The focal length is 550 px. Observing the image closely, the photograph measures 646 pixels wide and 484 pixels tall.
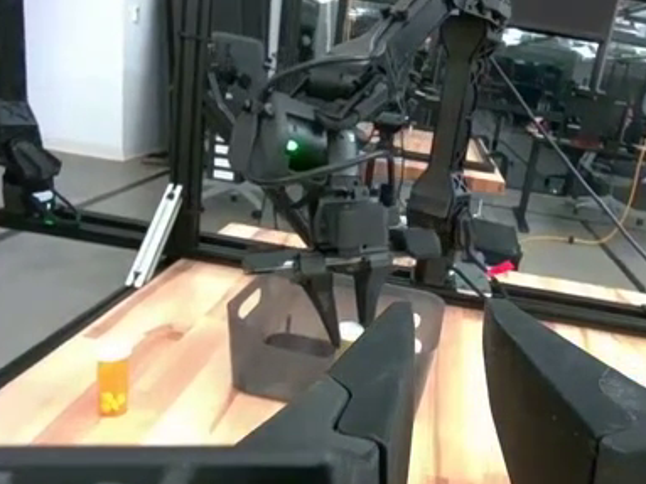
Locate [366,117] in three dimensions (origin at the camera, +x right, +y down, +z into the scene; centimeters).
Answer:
(4.0, -11.1, 48.8)

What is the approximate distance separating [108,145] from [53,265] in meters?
1.884

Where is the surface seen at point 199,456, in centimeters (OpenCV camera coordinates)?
(-0.8, 1.4, 3.6)

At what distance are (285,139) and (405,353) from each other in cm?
38.8

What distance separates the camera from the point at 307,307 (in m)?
0.621

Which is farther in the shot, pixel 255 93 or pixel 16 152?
pixel 16 152

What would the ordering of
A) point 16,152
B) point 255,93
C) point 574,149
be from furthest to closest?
point 574,149, point 16,152, point 255,93

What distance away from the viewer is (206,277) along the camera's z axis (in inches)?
30.07

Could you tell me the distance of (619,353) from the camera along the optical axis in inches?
25.59

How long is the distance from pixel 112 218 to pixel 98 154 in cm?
392.2

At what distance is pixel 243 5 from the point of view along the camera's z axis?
4.496 meters

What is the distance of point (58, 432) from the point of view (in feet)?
1.499

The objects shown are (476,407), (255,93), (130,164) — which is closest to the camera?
(255,93)

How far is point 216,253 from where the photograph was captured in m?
0.810

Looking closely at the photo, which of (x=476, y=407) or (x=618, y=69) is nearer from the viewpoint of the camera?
(x=476, y=407)

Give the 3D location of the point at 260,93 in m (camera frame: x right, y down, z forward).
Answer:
(-0.049, -0.121, 0.461)

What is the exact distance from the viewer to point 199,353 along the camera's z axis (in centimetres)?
58.3

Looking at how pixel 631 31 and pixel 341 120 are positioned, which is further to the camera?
pixel 631 31

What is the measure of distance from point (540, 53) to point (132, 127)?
3.235 metres

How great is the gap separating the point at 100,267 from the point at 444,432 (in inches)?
105.24

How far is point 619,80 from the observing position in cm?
402.3

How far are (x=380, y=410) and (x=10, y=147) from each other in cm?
87.3

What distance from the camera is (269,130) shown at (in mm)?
453
